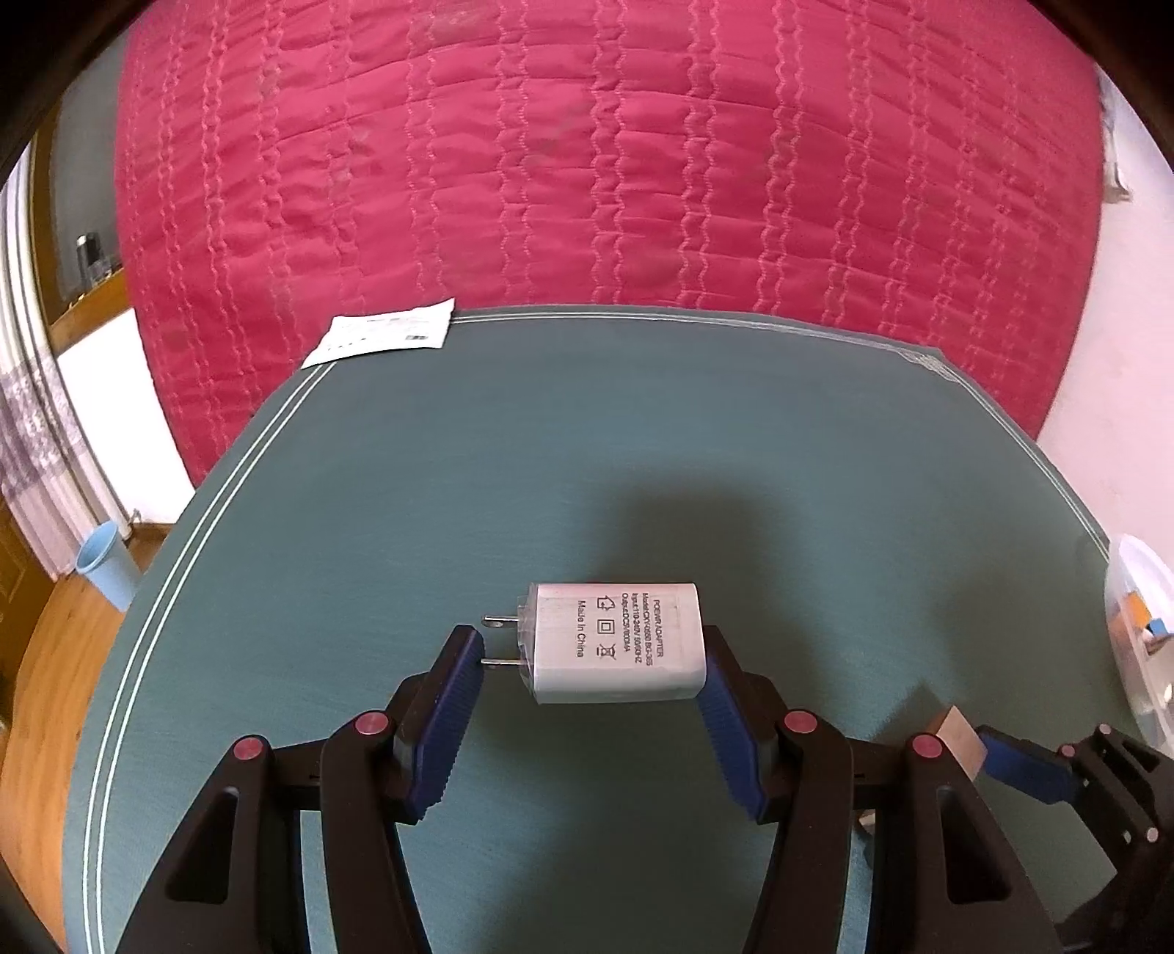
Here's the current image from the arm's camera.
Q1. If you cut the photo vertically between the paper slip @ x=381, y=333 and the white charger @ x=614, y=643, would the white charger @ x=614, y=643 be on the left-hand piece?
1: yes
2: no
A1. 2

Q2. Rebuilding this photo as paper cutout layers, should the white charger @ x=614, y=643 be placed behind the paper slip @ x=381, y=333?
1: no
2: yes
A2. 1

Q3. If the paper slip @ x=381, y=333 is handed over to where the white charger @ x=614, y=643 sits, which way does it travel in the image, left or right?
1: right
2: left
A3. 1

